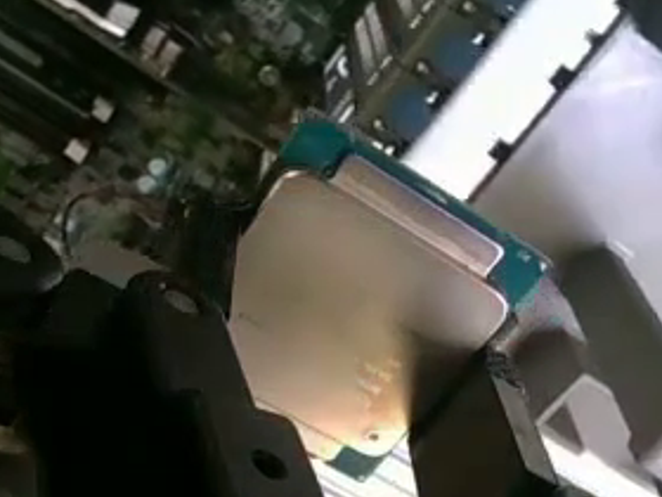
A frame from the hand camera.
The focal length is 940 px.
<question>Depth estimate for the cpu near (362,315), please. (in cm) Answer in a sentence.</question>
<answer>Seen from the camera, the cpu near (362,315) lies at a depth of 14.3 cm.</answer>
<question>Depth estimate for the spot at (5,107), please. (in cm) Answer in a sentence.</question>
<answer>Seen from the camera, the spot at (5,107) lies at a depth of 38.1 cm.</answer>
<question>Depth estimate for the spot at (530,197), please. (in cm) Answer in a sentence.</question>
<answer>Seen from the camera, the spot at (530,197) lies at a depth of 42.5 cm.</answer>
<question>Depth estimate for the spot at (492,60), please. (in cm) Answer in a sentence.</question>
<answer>Seen from the camera, the spot at (492,60) lies at a depth of 22.9 cm.</answer>
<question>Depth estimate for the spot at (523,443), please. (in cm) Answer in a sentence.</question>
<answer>Seen from the camera, the spot at (523,443) lies at a depth of 13.1 cm.</answer>
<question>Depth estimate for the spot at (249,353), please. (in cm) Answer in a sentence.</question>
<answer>Seen from the camera, the spot at (249,353) lies at a depth of 14.6 cm.</answer>
